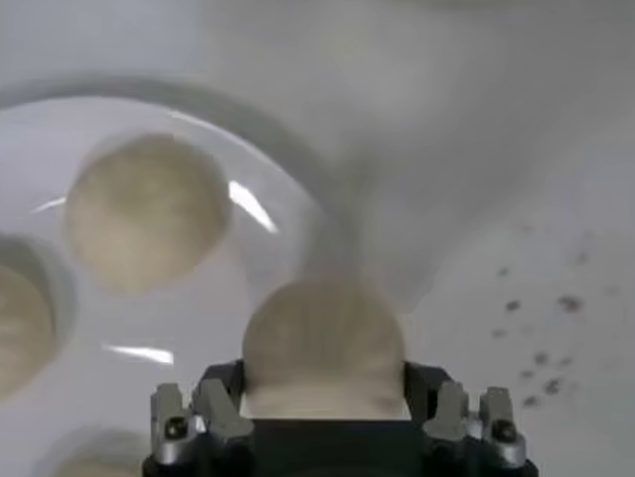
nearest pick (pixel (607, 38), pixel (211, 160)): pixel (211, 160)
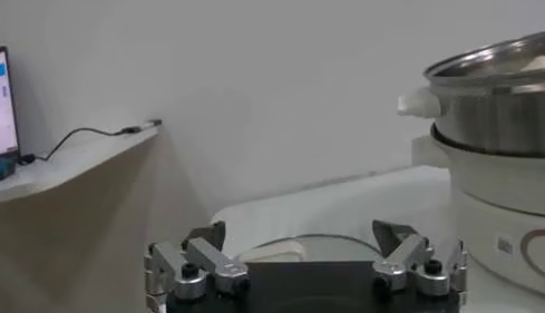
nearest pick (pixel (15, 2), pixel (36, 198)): pixel (15, 2)
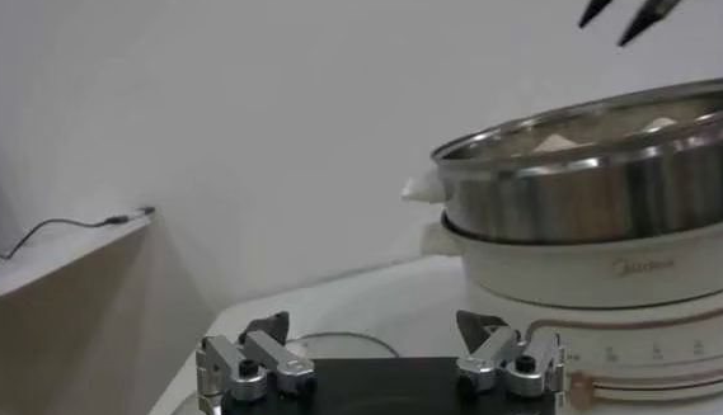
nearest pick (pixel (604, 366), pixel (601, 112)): pixel (604, 366)
